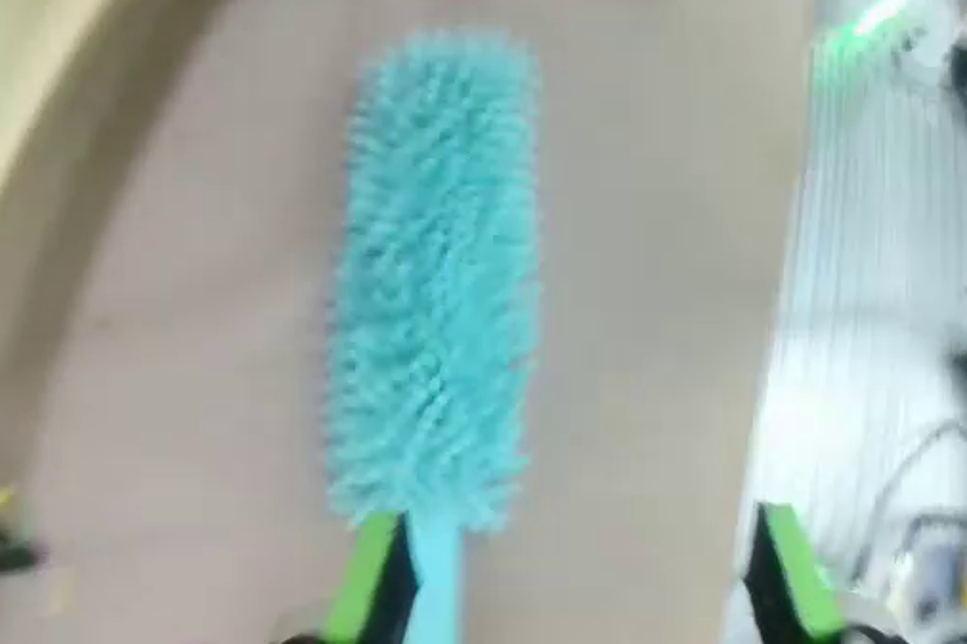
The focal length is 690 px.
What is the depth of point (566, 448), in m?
0.42
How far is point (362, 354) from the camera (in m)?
0.36
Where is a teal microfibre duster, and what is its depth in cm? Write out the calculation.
Location: (436, 295)
Opposite edges: (328, 386), (522, 403)
Apparent size = √((522 - 328)² + (403 - 386)²) = 195 px
Real size ≈ 11.2 cm
Distance from the camera = focal length · real size / apparent size = 690 · 11.2 / 195 = 39.6 cm
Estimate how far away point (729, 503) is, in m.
0.45
